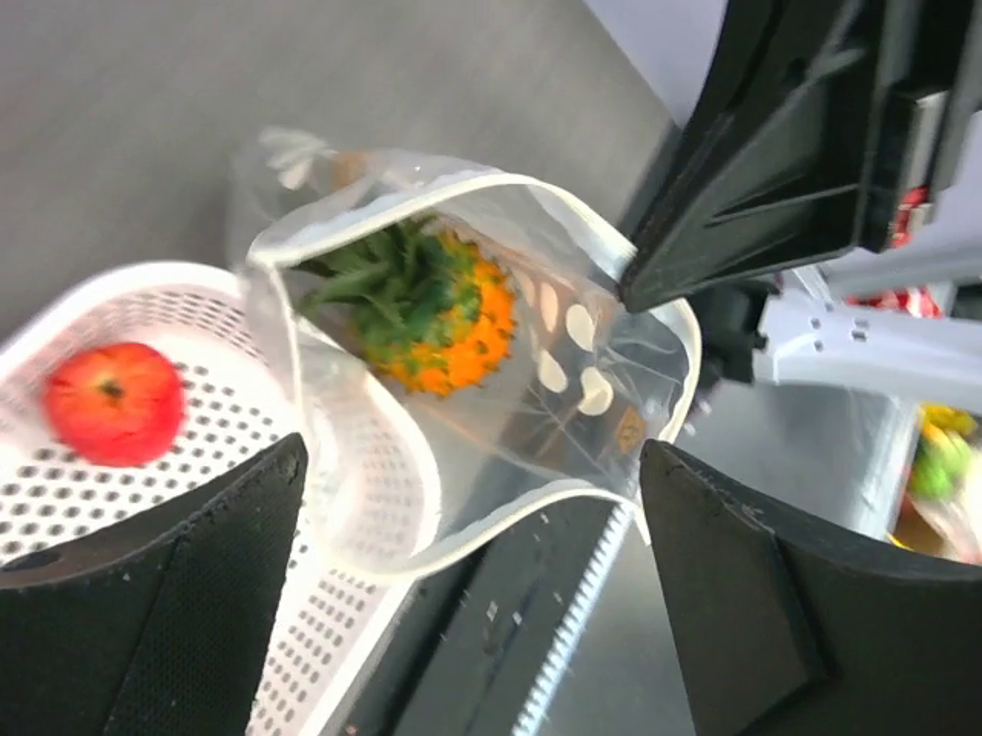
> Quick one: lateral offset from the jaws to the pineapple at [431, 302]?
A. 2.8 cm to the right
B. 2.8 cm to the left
B
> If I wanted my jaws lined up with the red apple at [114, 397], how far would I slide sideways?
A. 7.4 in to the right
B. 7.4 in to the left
B
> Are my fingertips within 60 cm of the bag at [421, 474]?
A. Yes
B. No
A
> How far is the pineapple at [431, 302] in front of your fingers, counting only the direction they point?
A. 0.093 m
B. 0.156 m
B
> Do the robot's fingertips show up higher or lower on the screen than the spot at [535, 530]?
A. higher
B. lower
A
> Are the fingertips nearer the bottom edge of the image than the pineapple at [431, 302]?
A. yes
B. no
A
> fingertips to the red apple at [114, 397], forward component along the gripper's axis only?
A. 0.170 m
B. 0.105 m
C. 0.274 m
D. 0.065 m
B
